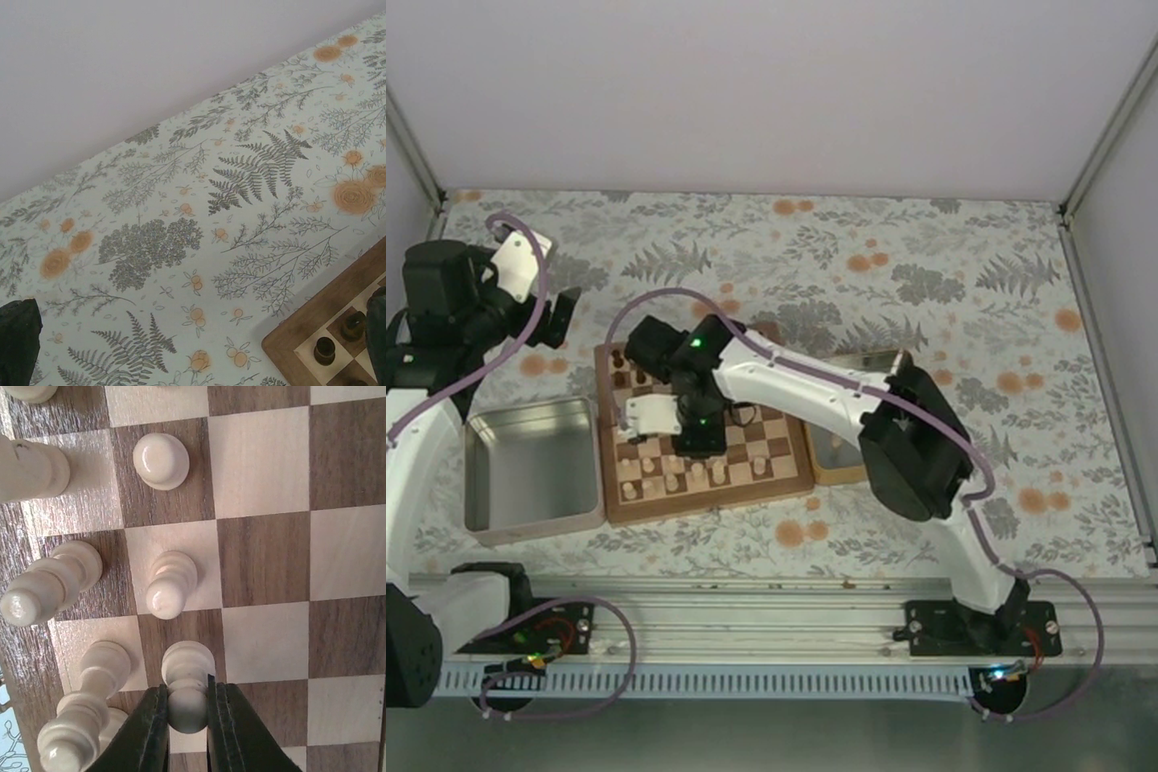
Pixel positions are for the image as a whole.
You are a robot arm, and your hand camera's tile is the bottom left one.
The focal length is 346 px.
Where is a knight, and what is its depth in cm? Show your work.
Pixel: (9, 466)
Edges: (7, 437), (14, 501)
Size in the image = sqrt((14 - 7)^2 + (501 - 437)^2) = 64 px
Actual size: about 1.5 cm
Distance = focal length * actual size / size in the image = 346 * 1.5 / 64 = 8.1 cm
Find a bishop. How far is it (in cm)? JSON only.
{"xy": [49, 588], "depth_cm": 8.4}
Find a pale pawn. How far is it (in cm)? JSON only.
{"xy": [187, 672], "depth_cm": 9.5}
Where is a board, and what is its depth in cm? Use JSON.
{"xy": [343, 555], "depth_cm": 11.3}
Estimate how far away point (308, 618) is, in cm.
12.0
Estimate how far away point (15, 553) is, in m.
0.117
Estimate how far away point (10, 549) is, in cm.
11.7
